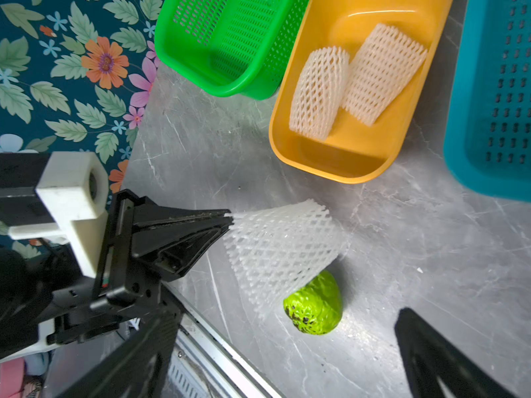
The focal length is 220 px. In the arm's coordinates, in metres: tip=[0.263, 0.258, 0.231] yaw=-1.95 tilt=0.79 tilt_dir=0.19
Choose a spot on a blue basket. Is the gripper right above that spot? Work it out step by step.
Blue basket: pixel (516, 150)
Going straight down, the gripper lands at: (362, 265)
Error right in the picture ~ 0.156 m
Error up in the picture ~ 0.117 m
Picture right, in the arm's axes = (cos(yaw), sin(yaw)) = (cos(-1.95), sin(-1.95)) = (-0.370, -0.929)
Picture up, in the arm's axes = (-sin(yaw), cos(yaw)) = (0.929, -0.370)
Move = error right * picture right + error up * picture up = 0.156 * (-0.370, -0.929) + 0.117 * (0.929, -0.370) = (0.051, -0.188) m
New position = tip + move = (0.263, 0.258) + (0.051, -0.188) = (0.314, 0.070) m
Distance to move = sqrt(0.051**2 + (-0.188)**2) = 0.195 m
Lined up (within 0.02 m)? 0.195 >= 0.02, so no
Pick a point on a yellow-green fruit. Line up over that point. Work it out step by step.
Yellow-green fruit: pixel (313, 307)
Going straight down, the gripper lands at: (362, 265)
Error right in the picture ~ -0.044 m
Error up in the picture ~ -0.038 m
Picture right, in the arm's axes = (cos(yaw), sin(yaw)) = (cos(-1.95), sin(-1.95)) = (-0.370, -0.929)
Picture up, in the arm's axes = (-sin(yaw), cos(yaw)) = (0.929, -0.370)
Move = error right * picture right + error up * picture up = -0.044 * (-0.370, -0.929) + (-0.038) * (0.929, -0.370) = (-0.019, 0.055) m
New position = tip + move = (0.263, 0.258) + (-0.019, 0.055) = (0.244, 0.313) m
Distance to move = sqrt((-0.019)**2 + 0.055**2) = 0.058 m
Lined up before moving (within 0.02 m)? 0.058 >= 0.02, so no
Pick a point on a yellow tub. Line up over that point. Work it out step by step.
Yellow tub: pixel (359, 150)
Going straight down, the gripper lands at: (362, 265)
Error right in the picture ~ 0.004 m
Error up in the picture ~ 0.143 m
Picture right, in the arm's axes = (cos(yaw), sin(yaw)) = (cos(-1.95), sin(-1.95)) = (-0.370, -0.929)
Picture up, in the arm's axes = (-sin(yaw), cos(yaw)) = (0.929, -0.370)
Move = error right * picture right + error up * picture up = 0.004 * (-0.370, -0.929) + 0.143 * (0.929, -0.370) = (0.131, -0.057) m
New position = tip + move = (0.263, 0.258) + (0.131, -0.057) = (0.394, 0.201) m
Distance to move = sqrt(0.131**2 + (-0.057)**2) = 0.143 m
Lined up before moving (within 0.02 m)? 0.143 >= 0.02, so no
